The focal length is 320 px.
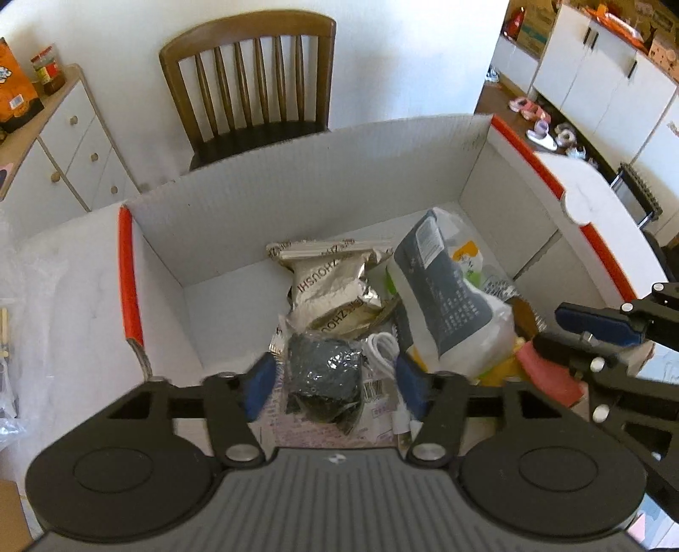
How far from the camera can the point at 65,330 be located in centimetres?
22.3

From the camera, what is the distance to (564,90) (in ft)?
4.850

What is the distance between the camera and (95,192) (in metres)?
0.645

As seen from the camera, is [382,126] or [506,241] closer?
[382,126]

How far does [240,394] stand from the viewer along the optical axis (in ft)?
0.295

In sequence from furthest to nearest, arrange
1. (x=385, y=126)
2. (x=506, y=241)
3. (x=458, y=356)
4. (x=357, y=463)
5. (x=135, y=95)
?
(x=135, y=95)
(x=506, y=241)
(x=385, y=126)
(x=458, y=356)
(x=357, y=463)

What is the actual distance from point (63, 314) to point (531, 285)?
1.454ft

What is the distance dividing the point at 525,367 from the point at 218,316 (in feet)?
0.726

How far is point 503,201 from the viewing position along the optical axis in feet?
0.787

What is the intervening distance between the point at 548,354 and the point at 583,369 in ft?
0.101

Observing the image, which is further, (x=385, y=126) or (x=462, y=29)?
(x=462, y=29)

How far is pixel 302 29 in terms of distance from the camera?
0.621 m

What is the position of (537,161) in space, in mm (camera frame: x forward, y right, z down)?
(190, 150, -90)

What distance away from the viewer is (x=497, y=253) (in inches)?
10.62

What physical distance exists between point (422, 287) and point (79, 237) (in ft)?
1.182

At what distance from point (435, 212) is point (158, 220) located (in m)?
0.179

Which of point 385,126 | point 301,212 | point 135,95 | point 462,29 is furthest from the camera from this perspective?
point 462,29

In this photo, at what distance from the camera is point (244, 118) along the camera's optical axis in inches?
33.12

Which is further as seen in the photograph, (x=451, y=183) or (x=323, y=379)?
(x=451, y=183)

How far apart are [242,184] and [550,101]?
2540mm

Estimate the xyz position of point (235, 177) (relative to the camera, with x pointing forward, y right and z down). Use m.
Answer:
(0.179, -0.061, -0.064)

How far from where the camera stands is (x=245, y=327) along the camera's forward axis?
0.236m

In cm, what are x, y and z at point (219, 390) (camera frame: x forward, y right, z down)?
(9.1, -3.7, 3.4)
